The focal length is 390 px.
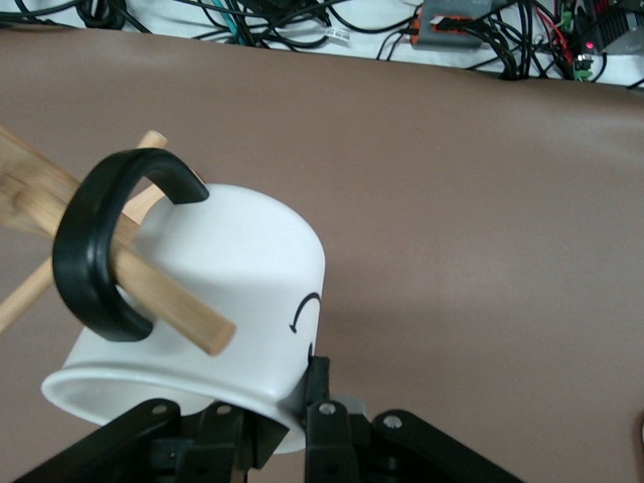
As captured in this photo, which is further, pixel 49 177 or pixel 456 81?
pixel 456 81

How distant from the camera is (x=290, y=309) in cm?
14.0

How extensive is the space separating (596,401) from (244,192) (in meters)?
0.545

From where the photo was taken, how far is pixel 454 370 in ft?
1.504

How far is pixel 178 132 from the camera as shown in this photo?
0.439 metres

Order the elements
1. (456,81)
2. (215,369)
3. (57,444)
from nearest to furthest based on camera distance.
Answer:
(215,369), (57,444), (456,81)

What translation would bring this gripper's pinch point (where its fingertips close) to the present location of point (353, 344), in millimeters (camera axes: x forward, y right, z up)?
(277, 43, -50)

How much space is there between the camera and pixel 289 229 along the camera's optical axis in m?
0.157

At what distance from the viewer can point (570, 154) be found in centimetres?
53.3

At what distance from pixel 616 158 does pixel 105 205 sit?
65.7 cm

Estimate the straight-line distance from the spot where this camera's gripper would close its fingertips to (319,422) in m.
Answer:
0.056

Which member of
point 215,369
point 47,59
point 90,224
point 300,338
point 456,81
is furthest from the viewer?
point 456,81

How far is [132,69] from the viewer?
440 millimetres

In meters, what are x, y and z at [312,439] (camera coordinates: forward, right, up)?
(0.096, -0.003, -0.048)

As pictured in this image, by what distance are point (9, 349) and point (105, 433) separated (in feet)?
1.236

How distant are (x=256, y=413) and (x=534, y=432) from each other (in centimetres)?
47.6

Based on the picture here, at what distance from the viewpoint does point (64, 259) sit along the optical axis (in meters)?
0.092

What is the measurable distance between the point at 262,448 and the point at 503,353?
0.453 metres

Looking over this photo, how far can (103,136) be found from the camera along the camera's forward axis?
424 mm

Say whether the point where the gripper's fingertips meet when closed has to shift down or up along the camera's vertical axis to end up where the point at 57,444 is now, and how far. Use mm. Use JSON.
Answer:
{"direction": "down", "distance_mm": 130}

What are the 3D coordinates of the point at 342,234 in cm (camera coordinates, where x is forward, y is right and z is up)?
(45.7, 2.0, 1.3)

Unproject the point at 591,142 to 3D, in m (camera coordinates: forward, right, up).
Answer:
(0.542, 0.373, 0.145)

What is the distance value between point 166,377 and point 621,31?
27.44 inches

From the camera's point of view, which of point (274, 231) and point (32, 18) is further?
point (32, 18)

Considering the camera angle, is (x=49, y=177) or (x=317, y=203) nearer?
(x=49, y=177)

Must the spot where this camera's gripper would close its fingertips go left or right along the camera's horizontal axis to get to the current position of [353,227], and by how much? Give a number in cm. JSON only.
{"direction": "right", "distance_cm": 4.4}

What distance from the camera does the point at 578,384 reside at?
48.6cm
